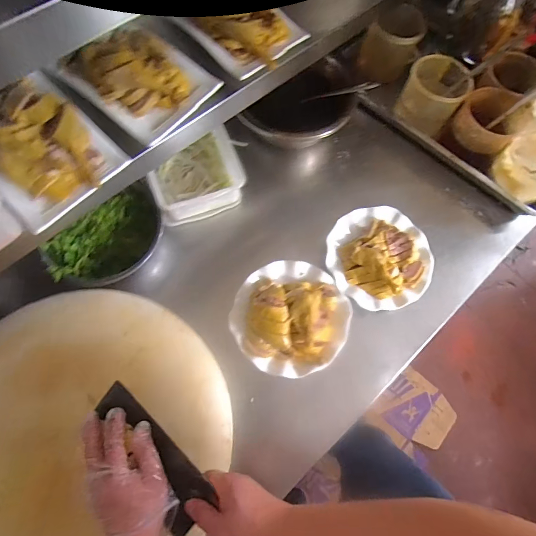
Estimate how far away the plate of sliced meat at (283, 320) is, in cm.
60.8
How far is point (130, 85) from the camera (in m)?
0.47
